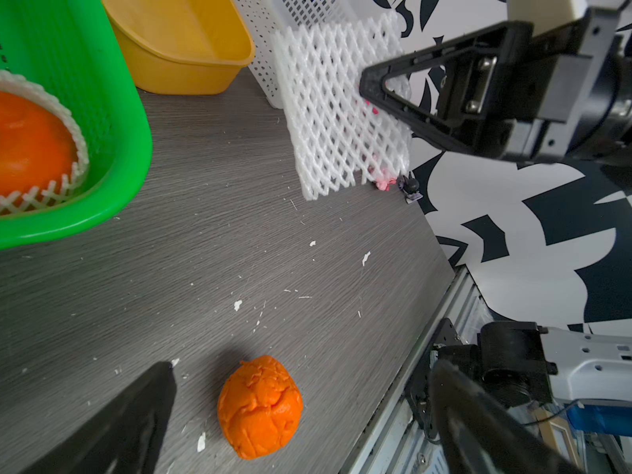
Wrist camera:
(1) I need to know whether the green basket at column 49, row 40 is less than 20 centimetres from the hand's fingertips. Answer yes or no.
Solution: No.
